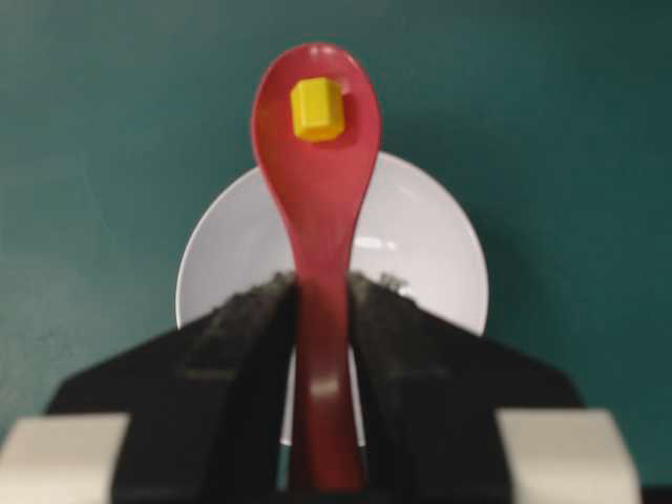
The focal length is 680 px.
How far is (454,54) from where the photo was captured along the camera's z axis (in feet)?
1.411

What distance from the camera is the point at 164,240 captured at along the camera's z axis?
0.412 m

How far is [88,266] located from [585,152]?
0.304m

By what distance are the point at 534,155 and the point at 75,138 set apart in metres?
0.288

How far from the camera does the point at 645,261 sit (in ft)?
1.252

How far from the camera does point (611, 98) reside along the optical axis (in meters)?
0.411

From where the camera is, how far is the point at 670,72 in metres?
0.413

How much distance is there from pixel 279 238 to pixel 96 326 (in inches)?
4.86

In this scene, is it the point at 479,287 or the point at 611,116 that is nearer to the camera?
the point at 479,287

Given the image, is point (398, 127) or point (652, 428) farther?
point (398, 127)

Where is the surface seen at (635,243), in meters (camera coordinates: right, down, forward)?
(0.172, -0.011, 0.385)

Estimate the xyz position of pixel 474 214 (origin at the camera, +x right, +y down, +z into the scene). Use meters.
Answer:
(0.083, -0.028, 0.399)

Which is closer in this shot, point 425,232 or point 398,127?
point 425,232

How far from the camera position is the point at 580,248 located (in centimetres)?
38.8

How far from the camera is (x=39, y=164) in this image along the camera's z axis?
434mm

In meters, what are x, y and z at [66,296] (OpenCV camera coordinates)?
(-0.158, 0.021, 0.407)

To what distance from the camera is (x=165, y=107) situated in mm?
439

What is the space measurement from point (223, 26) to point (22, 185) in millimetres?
165

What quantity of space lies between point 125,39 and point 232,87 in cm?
8.6

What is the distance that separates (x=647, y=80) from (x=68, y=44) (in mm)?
373

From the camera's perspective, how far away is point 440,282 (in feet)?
1.156
